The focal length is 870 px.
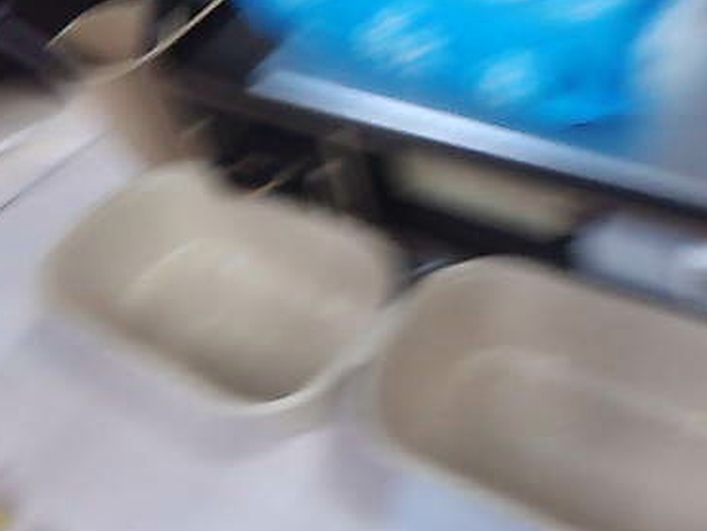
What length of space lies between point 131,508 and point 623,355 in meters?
0.230

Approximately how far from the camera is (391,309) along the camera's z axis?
0.391m

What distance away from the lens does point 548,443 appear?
0.376 m

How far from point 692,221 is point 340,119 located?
155 mm

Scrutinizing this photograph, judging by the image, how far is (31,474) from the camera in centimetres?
42.3

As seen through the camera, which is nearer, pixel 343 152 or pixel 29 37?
pixel 343 152

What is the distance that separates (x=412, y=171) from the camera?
0.409 m

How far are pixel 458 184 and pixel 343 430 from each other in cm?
12.6

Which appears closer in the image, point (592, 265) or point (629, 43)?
point (629, 43)

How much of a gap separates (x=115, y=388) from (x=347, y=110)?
188mm

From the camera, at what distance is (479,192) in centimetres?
40.1

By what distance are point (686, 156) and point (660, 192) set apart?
0.058 feet

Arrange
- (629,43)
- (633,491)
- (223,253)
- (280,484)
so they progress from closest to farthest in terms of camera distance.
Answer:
(629,43) → (633,491) → (280,484) → (223,253)

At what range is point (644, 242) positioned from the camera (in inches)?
13.86

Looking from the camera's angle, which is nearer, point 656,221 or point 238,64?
point 656,221

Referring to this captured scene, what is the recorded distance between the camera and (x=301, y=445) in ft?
1.321

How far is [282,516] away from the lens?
38.1cm

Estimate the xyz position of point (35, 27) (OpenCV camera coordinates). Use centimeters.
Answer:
(-19.5, -14.6, 54.5)

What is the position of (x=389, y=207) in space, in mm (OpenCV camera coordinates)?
(18, -28, 424)

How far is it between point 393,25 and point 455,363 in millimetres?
153

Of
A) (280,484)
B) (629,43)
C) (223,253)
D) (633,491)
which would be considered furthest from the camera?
(223,253)

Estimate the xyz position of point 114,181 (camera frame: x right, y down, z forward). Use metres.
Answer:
(-0.153, -0.054, 0.564)

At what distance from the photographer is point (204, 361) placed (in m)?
0.446
